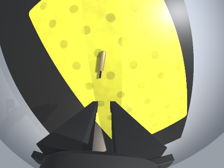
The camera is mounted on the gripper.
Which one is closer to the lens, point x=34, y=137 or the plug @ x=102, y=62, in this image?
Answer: plug @ x=102, y=62
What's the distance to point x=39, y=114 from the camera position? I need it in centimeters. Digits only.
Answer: 26.7
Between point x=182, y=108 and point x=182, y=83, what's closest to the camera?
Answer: point x=182, y=83
